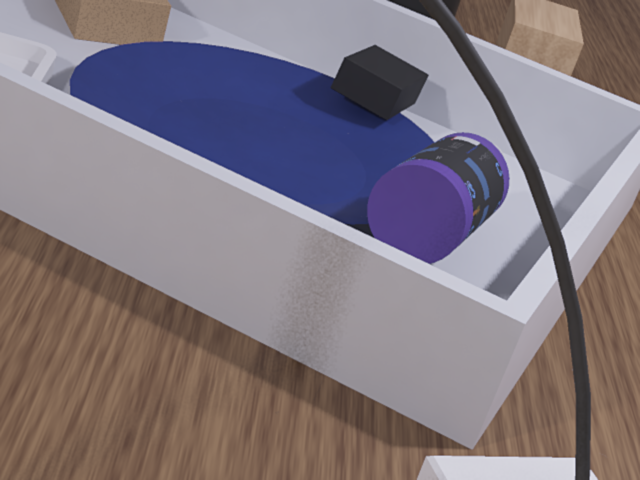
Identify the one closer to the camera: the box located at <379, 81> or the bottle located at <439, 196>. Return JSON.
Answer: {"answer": "bottle"}
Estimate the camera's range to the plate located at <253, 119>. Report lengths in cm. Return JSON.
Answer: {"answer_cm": 88}
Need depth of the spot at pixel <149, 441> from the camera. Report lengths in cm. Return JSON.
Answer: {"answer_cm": 55}
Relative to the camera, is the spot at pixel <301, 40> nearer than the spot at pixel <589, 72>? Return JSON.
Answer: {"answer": true}
